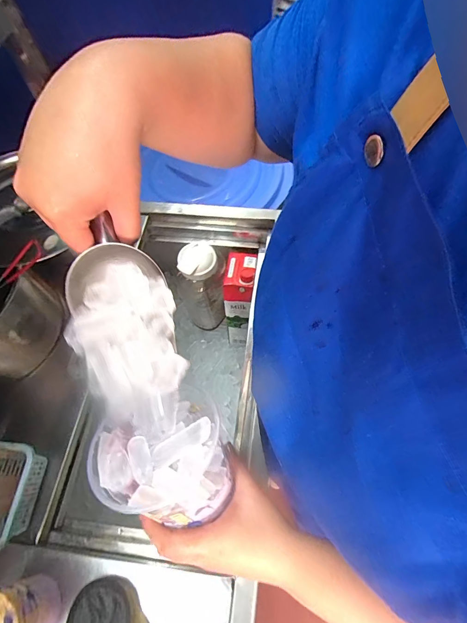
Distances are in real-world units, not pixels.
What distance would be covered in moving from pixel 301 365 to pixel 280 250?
0.289ft

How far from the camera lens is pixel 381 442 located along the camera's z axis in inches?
6.12

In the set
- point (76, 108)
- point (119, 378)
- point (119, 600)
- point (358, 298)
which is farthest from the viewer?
point (119, 600)

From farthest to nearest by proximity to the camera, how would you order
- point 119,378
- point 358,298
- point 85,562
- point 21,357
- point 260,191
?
point 260,191
point 21,357
point 85,562
point 119,378
point 358,298

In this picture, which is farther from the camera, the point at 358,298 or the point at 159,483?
the point at 159,483

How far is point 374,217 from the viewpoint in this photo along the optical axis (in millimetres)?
166

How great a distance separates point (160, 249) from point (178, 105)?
1.588 ft

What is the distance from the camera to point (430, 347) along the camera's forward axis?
130 millimetres

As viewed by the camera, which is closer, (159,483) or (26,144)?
(26,144)

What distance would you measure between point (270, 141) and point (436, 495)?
1.045ft

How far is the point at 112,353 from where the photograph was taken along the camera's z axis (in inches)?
9.62

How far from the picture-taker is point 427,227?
0.461 ft

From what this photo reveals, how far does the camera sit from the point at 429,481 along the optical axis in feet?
0.443

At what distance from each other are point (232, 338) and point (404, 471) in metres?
0.580

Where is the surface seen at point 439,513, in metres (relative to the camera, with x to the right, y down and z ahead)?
(0.093, 0.091, 0.133)

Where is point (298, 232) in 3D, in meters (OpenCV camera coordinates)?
(0.046, -0.054, 0.222)

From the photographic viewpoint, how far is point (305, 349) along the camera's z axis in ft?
0.690

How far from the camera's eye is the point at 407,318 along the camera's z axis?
14.5 centimetres

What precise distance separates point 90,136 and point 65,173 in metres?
0.027

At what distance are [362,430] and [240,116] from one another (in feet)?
0.910

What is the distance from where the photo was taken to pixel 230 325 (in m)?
0.690

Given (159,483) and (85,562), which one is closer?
(159,483)

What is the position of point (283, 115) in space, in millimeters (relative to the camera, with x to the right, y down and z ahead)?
(44, -169, 283)
